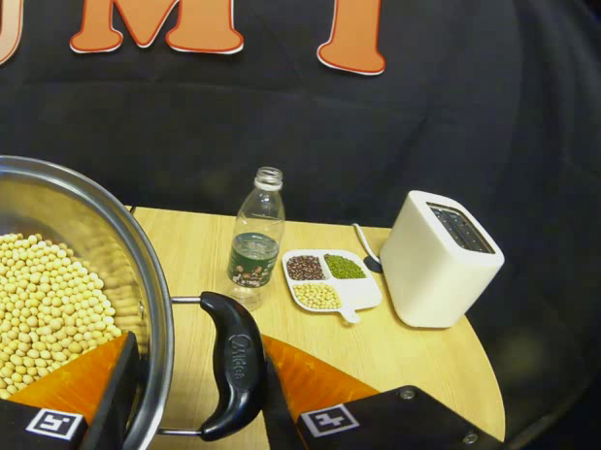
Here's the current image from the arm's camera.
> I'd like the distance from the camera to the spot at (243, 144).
about 25.0 inches
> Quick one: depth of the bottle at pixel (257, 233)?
about 13.7 inches
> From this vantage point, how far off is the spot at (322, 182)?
about 29.0 inches
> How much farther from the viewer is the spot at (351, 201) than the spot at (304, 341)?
about 15.6 inches
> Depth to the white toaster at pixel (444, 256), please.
about 15.5 inches
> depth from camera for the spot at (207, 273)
about 18.3 inches
